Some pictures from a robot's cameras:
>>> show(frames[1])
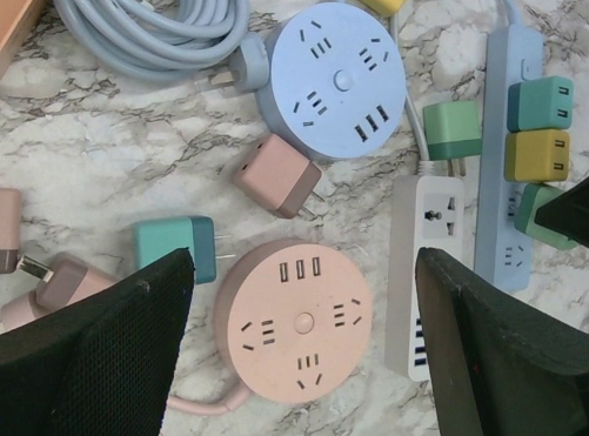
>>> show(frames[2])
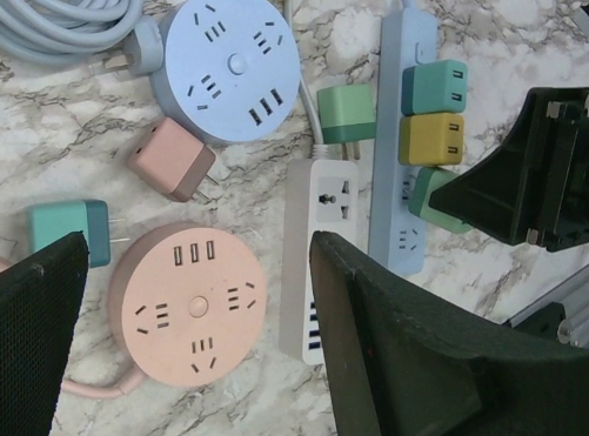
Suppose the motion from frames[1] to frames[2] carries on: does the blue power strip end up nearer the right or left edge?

Left.

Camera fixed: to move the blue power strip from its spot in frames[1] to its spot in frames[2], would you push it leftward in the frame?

Yes.

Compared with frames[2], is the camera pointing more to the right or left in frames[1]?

Left.

